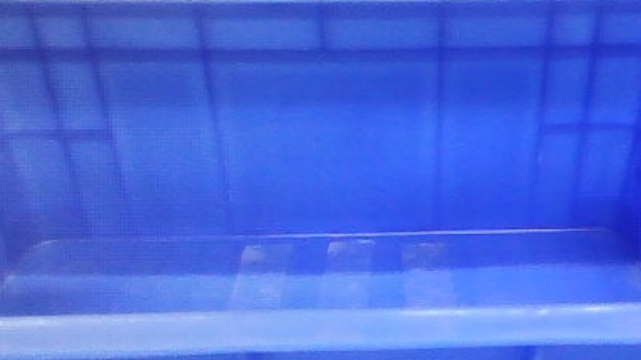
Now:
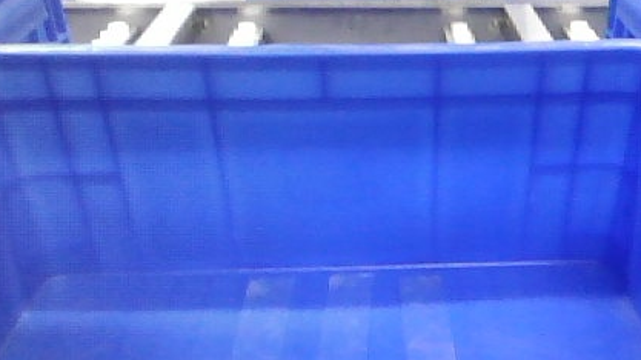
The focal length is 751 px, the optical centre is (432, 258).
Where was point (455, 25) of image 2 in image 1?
hidden
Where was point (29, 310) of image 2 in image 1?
[14, 273]
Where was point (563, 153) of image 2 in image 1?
[573, 111]
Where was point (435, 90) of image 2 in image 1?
[439, 41]
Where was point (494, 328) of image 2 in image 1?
[500, 293]
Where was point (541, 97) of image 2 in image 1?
[550, 50]
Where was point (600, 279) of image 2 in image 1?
[611, 246]
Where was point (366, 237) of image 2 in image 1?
[367, 201]
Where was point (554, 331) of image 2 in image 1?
[563, 296]
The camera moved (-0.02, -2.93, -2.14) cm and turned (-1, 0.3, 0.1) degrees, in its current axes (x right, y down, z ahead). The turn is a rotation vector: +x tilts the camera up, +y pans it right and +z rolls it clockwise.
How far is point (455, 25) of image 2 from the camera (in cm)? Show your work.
Same point in image 1: hidden, so can't triangulate
Depth by eye ≈ 90.7 cm
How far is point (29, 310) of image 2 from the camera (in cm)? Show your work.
Same point in image 1: (14, 273)
Lens distortion: small
Corrected for the turn = (14, 273) rotated by (1, -0.3, -0.1) degrees = (9, 261)
Disparity in y = 261 - 310 = -49 px
Pixels from centre = 261 - 258 = 3 px
Depth = (focal length · move down - pixels from centre · move ahead) / disparity = (751 · (-2.93) - 3 · (-2.14)) / (-49) = (-2200.43 - (-6.42)) / (-49) = -2194.01 / (-49) = 44.8 cm
